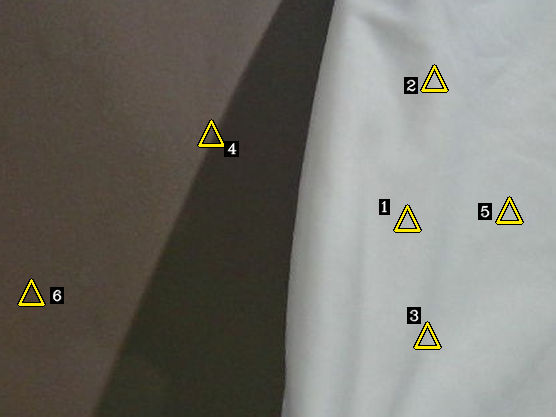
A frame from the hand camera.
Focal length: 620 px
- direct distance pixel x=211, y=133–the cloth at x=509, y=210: 108mm
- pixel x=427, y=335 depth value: 211mm
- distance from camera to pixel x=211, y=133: 199mm
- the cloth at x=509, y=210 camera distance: 222mm
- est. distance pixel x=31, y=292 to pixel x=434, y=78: 146mm
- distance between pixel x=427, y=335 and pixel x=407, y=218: 40mm
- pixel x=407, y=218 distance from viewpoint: 205mm
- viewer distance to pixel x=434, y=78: 208mm
